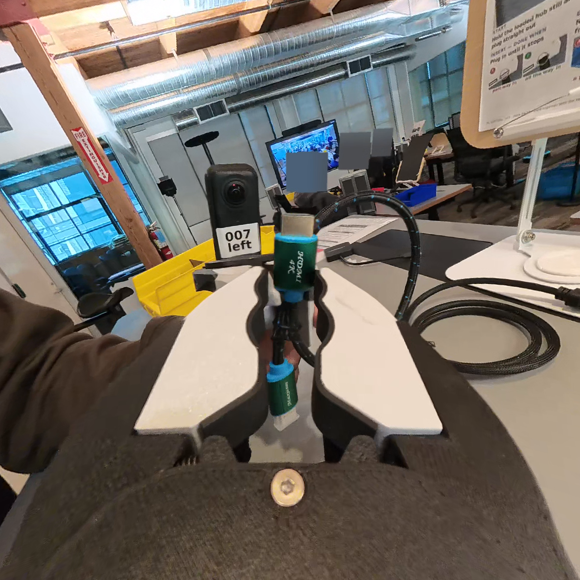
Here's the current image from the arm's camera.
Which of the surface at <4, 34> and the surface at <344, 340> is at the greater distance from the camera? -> surface at <4, 34>
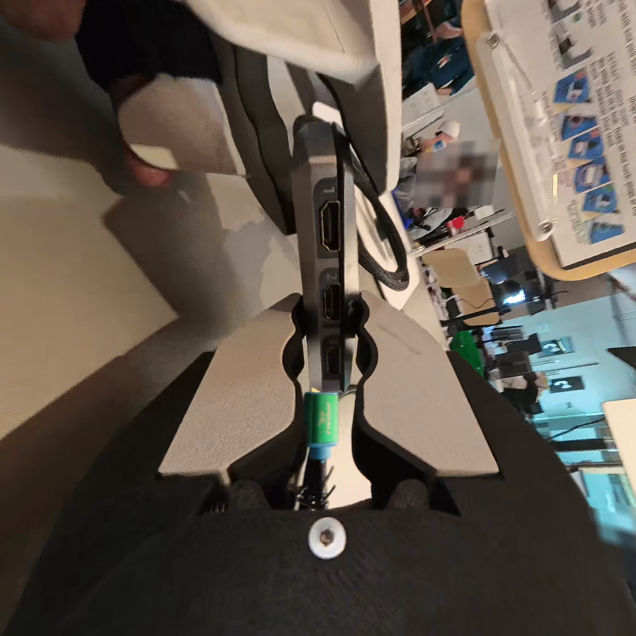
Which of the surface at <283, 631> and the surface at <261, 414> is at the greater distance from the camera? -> surface at <261, 414>
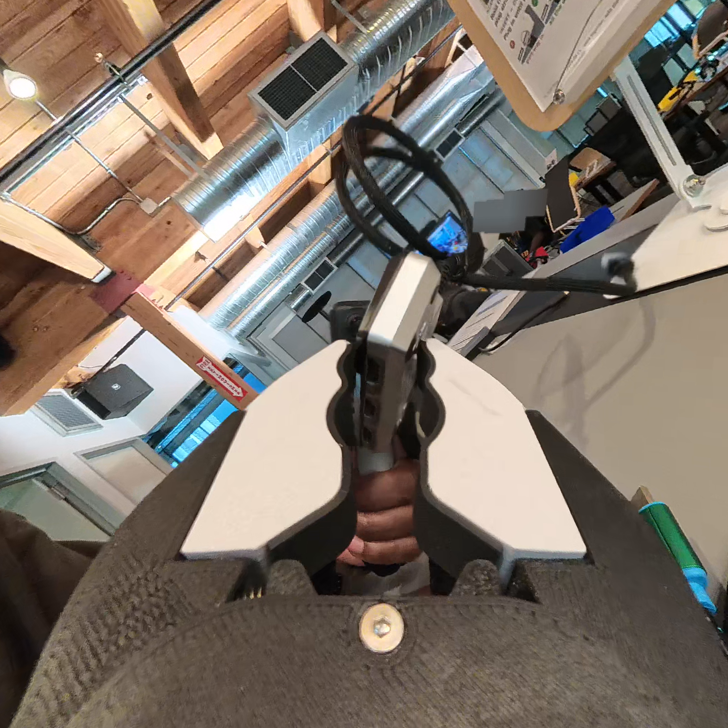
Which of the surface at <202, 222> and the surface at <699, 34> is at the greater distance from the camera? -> surface at <699, 34>
